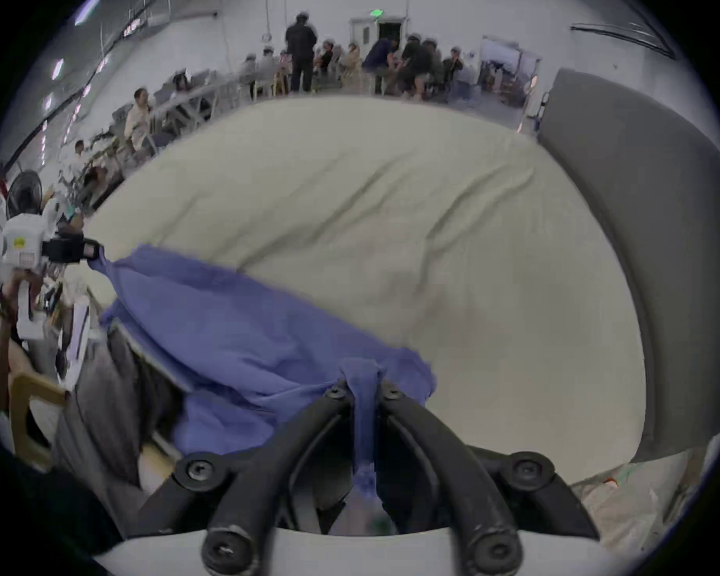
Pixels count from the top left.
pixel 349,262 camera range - 30cm.
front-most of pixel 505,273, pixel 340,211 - Pixel 505,273.
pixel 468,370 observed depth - 22cm.
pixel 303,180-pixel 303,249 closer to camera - Pixel 303,249.
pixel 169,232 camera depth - 35cm.
